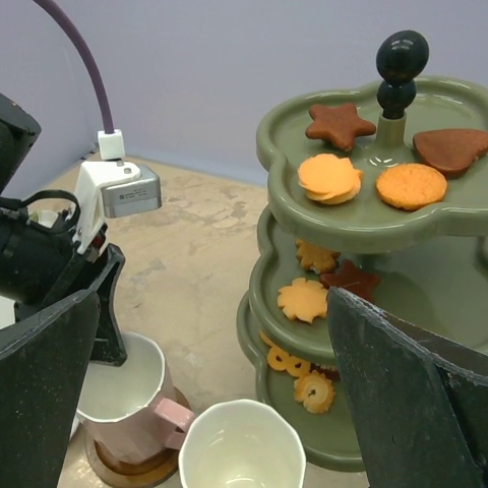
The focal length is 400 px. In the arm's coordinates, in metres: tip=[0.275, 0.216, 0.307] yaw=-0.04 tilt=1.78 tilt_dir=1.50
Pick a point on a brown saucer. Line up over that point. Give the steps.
Brown saucer: pixel (116, 473)
Where the gripper would land: below the image
Offset right in the image ≈ -0.123 m
Offset up in the image ≈ 0.057 m
Image right, in the arm's axes = (cos(yaw), sin(yaw)) = (cos(-0.04), sin(-0.04)) = (0.999, -0.040)
Image up, in the arm's axes = (-sin(yaw), cos(yaw)) = (0.040, 0.999)
Move = offset right × image right + offset up × image up = -0.123 × (0.999, -0.040) + 0.057 × (0.040, 0.999) = (-0.121, 0.062) m
New position = tip + move = (0.275, 0.216) + (-0.121, 0.062) = (0.154, 0.278) m
Length of the move = √((-0.121)² + 0.062²) = 0.136 m
Lined up before the move (within 0.02 m)? 0.136 ≥ 0.02, so no
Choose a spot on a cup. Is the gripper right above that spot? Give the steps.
Cup: pixel (240, 444)
Where the gripper would land: below the image
Offset right in the image ≈ -0.001 m
Offset up in the image ≈ 0.032 m
Image right, in the arm's axes = (cos(yaw), sin(yaw)) = (cos(-0.04), sin(-0.04)) = (0.999, -0.040)
Image up, in the arm's axes = (-sin(yaw), cos(yaw)) = (0.040, 0.999)
Move = offset right × image right + offset up × image up = -0.001 × (0.999, -0.040) + 0.032 × (0.040, 0.999) = (0.000, 0.032) m
New position = tip + move = (0.275, 0.216) + (0.000, 0.032) = (0.275, 0.248) m
Length of the move = √(0.000² + 0.032²) = 0.032 m
Lined up (within 0.02 m)? 0.032 ≥ 0.02, so no
